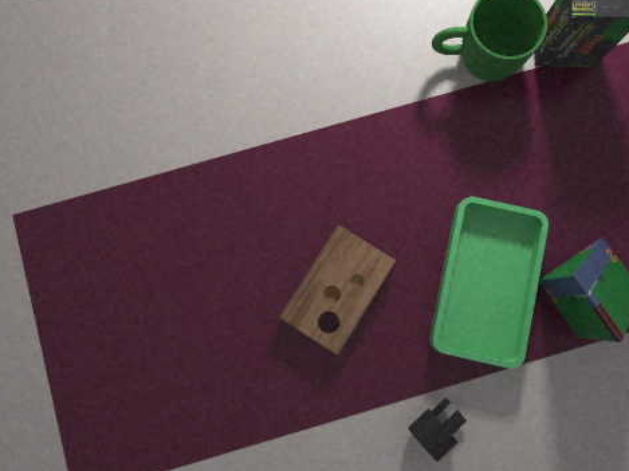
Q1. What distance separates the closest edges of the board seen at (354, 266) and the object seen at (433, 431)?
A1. Roughly 93 mm

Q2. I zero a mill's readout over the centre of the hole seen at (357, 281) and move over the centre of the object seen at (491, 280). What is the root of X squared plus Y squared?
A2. Roughly 126 mm

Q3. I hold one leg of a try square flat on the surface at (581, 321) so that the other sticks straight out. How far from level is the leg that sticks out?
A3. Roughly 0°

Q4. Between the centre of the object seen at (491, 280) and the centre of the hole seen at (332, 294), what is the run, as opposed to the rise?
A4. Roughly 151 mm

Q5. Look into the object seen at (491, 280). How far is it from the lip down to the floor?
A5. Roughly 17 mm

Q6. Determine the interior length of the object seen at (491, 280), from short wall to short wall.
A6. Roughly 140 mm

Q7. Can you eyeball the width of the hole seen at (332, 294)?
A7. Roughly 16 mm

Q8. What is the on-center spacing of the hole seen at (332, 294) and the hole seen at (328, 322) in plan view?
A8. Roughly 27 mm

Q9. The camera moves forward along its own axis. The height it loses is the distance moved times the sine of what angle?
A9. Roughly 82°

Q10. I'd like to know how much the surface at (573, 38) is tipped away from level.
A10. Roughly 90°

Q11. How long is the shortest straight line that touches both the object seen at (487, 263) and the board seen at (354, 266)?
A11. Roughly 48 mm

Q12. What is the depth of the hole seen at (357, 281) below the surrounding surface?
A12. Roughly 4 mm

